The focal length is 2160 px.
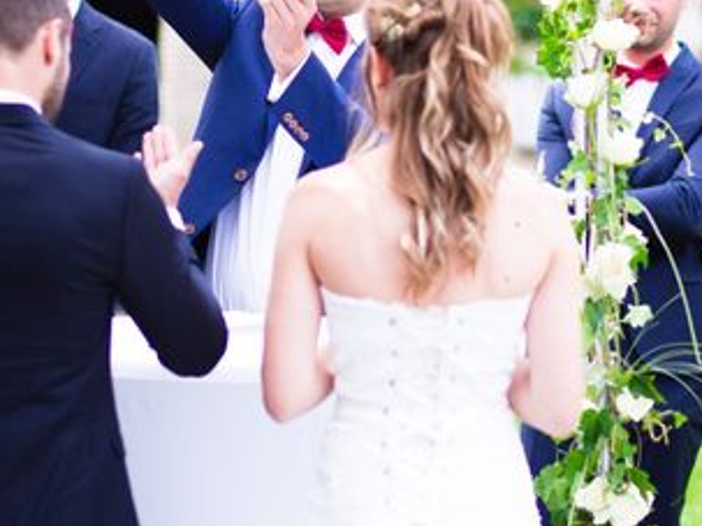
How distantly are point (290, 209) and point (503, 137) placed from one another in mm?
369

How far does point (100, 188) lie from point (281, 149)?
4.49ft

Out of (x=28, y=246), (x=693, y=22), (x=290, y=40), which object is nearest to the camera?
(x=28, y=246)

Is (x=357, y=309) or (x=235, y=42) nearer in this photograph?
(x=357, y=309)

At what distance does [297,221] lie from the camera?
351 centimetres

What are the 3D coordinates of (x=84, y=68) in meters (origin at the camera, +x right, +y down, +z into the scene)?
(-0.64, -0.47, 5.25)

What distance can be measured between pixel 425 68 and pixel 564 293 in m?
0.45

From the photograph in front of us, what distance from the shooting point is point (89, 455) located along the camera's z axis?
351 cm

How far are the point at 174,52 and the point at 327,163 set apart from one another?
9458 mm

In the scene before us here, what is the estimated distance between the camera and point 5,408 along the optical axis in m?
3.42

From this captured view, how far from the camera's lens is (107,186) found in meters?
3.41

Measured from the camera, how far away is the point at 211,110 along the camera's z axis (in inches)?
188

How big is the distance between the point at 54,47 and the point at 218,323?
0.52 m

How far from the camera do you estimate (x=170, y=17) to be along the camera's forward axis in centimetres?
492

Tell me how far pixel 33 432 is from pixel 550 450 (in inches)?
83.2

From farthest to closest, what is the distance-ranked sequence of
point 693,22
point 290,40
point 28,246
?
point 693,22 > point 290,40 > point 28,246

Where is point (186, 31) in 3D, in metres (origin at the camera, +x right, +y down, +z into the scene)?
(-0.38, -0.53, 4.94)

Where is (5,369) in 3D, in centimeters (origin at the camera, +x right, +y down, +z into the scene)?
(-54, 16, 340)

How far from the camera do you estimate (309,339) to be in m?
3.56

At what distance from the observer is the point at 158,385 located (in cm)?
429

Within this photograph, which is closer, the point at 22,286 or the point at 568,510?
the point at 22,286

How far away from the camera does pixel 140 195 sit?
3.43m
